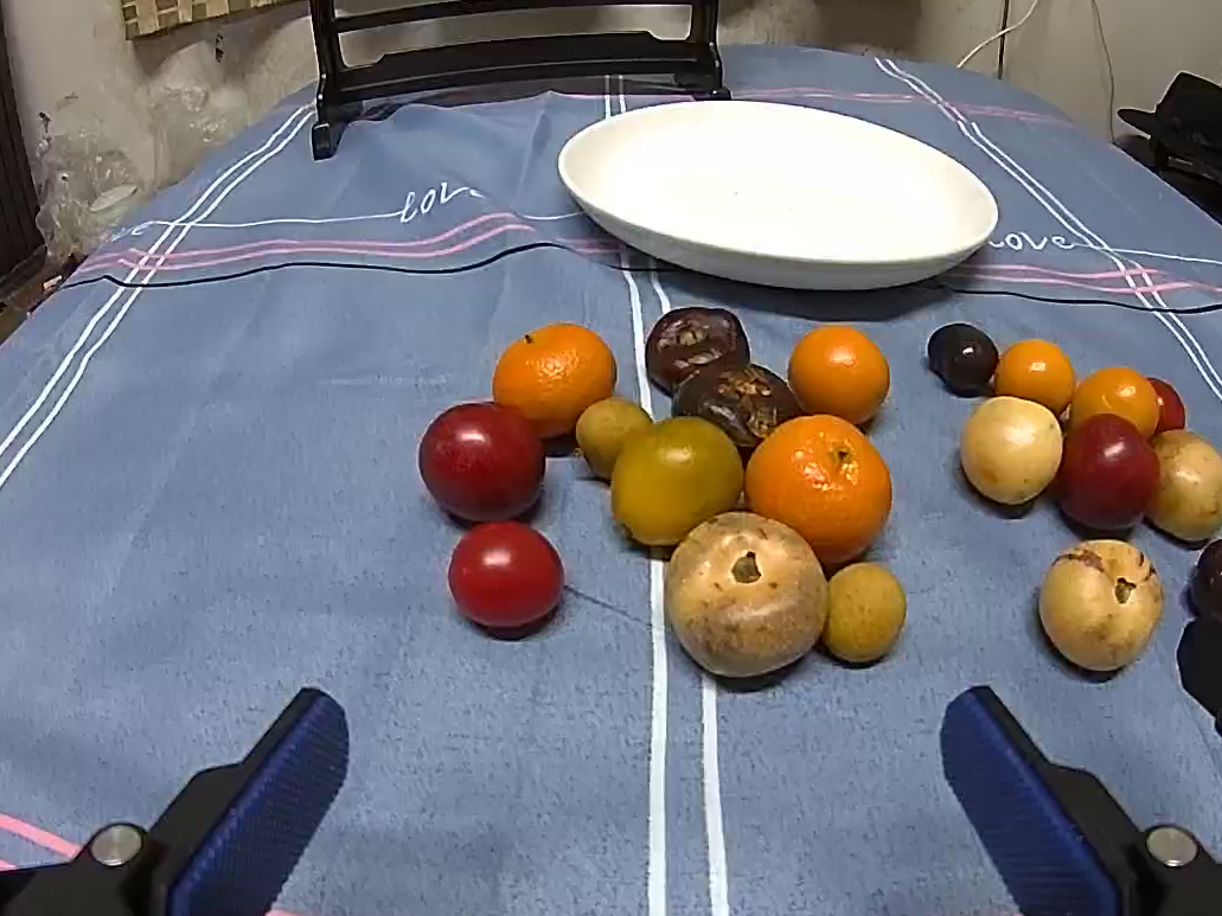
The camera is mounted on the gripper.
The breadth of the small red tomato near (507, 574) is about 3 cm.
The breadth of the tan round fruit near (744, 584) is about 4 cm.
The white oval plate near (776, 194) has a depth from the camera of 42 cm.
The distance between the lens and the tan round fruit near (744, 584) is 19 cm.
